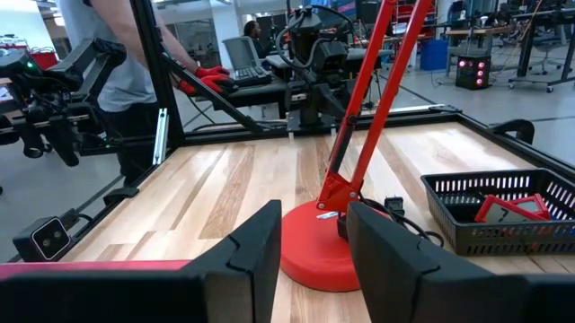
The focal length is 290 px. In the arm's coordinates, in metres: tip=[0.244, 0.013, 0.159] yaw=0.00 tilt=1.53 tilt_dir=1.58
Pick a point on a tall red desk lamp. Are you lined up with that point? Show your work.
Tall red desk lamp: pixel (316, 255)
Going straight down, the gripper lands: below the image
Offset right in the image: about 0.003 m
Offset up in the image: about 0.155 m
Image right, in the arm's axes = (cos(yaw), sin(yaw)) = (cos(0.00), sin(0.00)) = (1.000, 0.000)
Image up, in the arm's axes = (-sin(yaw), cos(yaw)) = (0.000, 1.000)
Move = offset right * image right + offset up * image up = 0.003 * (1.000, 0.000) + 0.155 * (0.000, 1.000) = (0.003, 0.155) m
Target = tip + move = (0.244, 0.013) + (0.003, 0.155) = (0.247, 0.168) m
Length of the move = sqrt(0.003^2 + 0.155^2) = 0.155 m
Lined up (within 0.02 m)? 0.155 >= 0.02, so no
